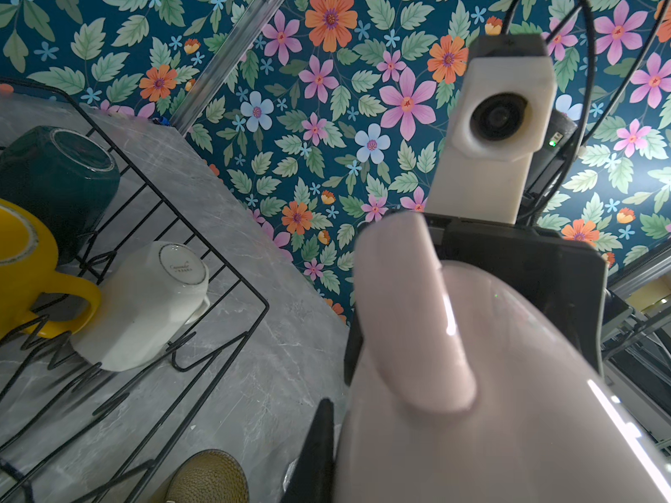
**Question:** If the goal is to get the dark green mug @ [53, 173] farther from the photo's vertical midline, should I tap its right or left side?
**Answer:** right

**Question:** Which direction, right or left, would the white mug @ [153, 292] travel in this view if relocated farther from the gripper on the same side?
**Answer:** left

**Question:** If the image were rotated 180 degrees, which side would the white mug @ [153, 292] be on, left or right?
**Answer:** right

